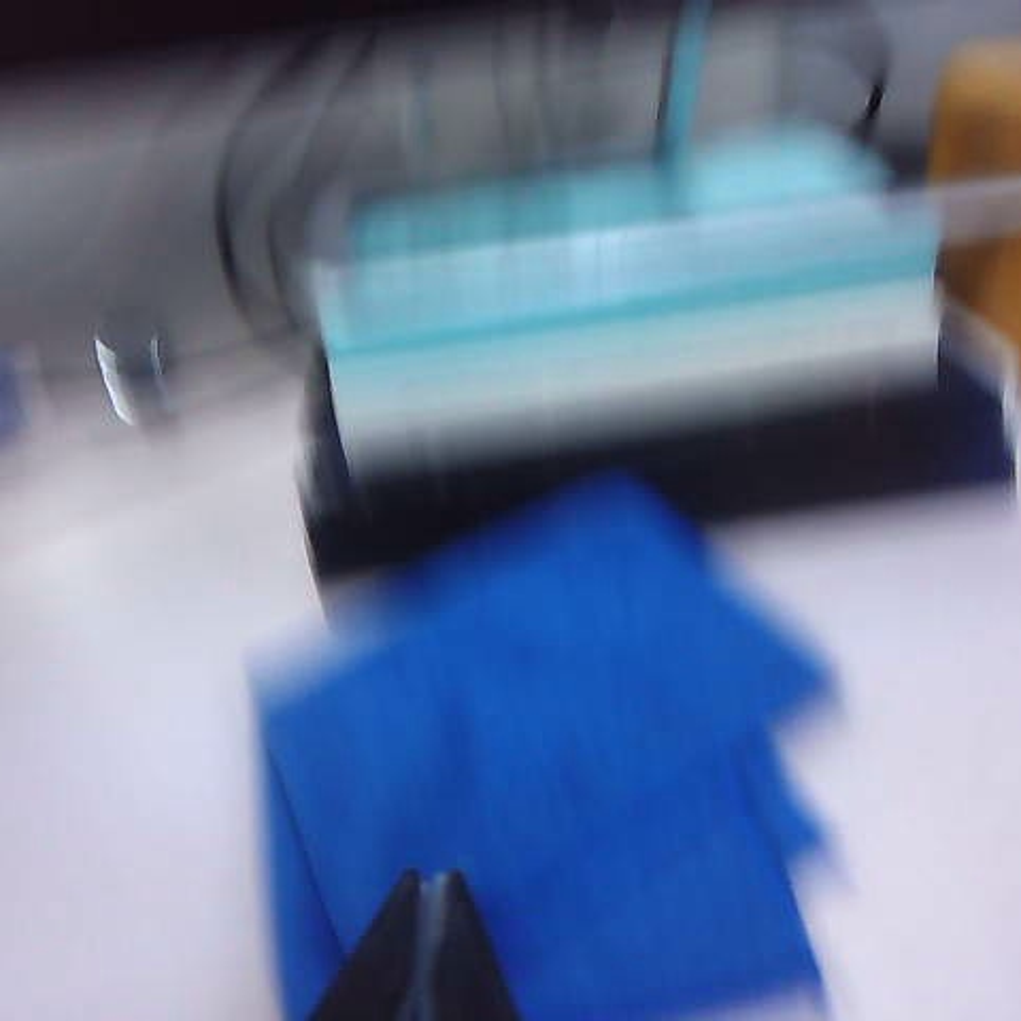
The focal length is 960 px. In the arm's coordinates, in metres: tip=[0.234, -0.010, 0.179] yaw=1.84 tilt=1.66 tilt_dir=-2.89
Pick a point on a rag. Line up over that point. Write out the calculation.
Rag: at (543, 743)
Spot straight below the gripper: below the picture
Gap right in the picture ≈ -0.009 m
Gap up in the picture ≈ 0.179 m
Picture right, in the arm's axes = (cos(yaw), sin(yaw)) = (cos(1.84), sin(1.84)) = (-0.266, 0.964)
Picture up, in the arm's axes = (-sin(yaw), cos(yaw)) = (-0.964, -0.266)
Move = gap right × picture right + gap up × picture up = -0.009 × (-0.266, 0.964) + 0.179 × (-0.964, -0.266) = (-0.170, -0.056) m
New position = tip + move = (0.234, -0.010) + (-0.170, -0.056) = (0.064, -0.066) m
Length of the move = √((-0.170)² + (-0.056)²) = 0.179 m
Lined up to begin with (within 0.02 m)? 0.179 ≥ 0.02, so no
